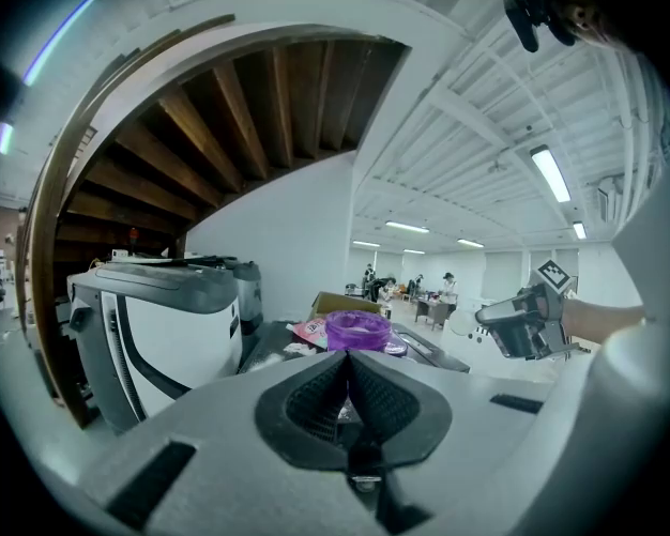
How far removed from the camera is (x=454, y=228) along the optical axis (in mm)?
3718

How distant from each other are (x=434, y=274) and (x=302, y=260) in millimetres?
5130

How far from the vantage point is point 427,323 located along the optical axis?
409.8 centimetres

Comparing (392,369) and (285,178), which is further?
(285,178)

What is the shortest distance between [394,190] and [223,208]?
8.128 feet

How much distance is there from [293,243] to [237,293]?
99.2 cm

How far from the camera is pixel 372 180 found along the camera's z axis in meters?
2.371

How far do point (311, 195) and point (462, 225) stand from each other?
390.0 cm

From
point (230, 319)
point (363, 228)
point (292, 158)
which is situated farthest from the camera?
point (363, 228)

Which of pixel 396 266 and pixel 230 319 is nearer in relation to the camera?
pixel 230 319

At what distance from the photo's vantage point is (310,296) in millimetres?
1693

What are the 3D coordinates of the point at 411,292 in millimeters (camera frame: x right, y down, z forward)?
(2592, 838, 5131)

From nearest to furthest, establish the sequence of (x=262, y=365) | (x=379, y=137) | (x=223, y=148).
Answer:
(x=262, y=365)
(x=223, y=148)
(x=379, y=137)

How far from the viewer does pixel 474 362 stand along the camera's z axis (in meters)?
1.963

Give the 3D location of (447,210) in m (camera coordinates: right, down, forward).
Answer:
(2.315, -1.204, 2.814)

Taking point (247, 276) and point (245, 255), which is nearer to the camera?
point (247, 276)

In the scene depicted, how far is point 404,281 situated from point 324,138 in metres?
5.338

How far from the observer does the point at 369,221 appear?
14.235 feet

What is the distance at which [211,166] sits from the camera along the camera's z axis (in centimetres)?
91.3

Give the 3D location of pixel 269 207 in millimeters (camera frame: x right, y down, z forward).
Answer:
(-670, -619, 1534)

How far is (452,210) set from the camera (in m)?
2.782

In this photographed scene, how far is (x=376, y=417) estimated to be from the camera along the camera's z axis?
0.067 m

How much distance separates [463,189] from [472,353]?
109.70 inches
